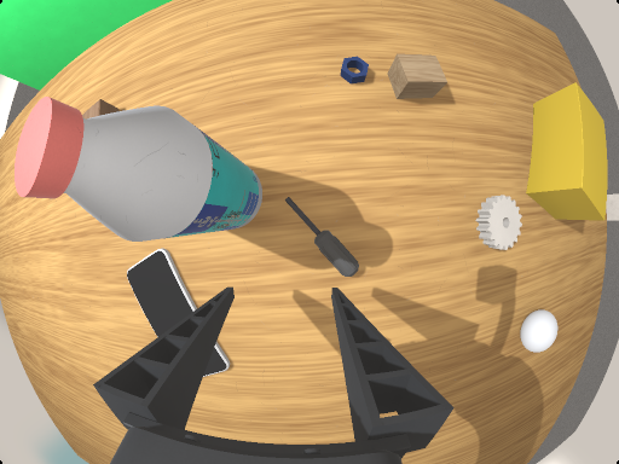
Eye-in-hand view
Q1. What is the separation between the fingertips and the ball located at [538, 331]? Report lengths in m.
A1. ~0.305 metres

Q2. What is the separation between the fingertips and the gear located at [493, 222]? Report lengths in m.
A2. ~0.215 metres

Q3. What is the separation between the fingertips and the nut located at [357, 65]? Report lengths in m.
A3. ~0.228 metres

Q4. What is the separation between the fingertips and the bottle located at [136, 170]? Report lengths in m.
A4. ~0.120 metres

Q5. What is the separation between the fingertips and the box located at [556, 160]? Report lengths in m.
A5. ~0.325 metres

